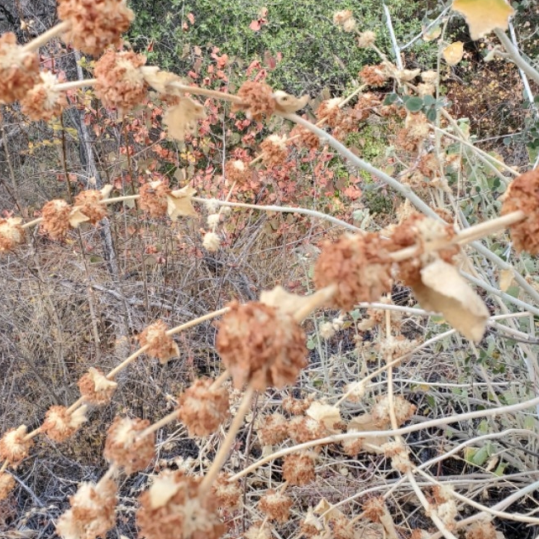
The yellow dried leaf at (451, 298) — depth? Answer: 171 millimetres
